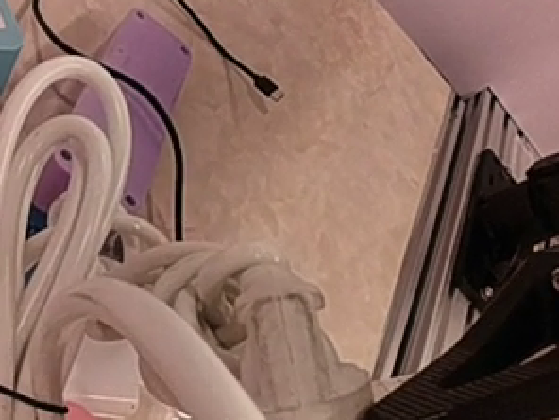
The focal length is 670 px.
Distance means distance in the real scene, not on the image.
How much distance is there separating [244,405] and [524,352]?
0.308ft

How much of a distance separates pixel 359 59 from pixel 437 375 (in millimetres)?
505

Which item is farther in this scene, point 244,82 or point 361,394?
point 244,82

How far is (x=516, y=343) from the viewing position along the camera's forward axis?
0.148m

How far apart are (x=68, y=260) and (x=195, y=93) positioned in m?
0.298

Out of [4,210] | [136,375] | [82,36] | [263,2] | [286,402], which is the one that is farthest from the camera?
[263,2]

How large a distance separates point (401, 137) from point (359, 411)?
0.500 m

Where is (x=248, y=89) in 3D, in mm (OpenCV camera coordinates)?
(-23, -87, 483)

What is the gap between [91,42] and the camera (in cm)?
40.0

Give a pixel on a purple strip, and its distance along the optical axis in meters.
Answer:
(153, 65), 0.402 meters

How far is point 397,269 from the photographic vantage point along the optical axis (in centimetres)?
52.4

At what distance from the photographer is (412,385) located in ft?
0.425

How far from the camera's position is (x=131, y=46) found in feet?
1.300

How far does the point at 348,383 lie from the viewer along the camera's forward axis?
129mm

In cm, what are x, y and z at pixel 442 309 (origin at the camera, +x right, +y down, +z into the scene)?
(13.7, 8.3, 54.6)

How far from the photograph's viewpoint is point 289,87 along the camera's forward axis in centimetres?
51.6

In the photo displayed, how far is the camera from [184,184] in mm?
409

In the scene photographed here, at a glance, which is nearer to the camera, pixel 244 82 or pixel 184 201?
pixel 184 201
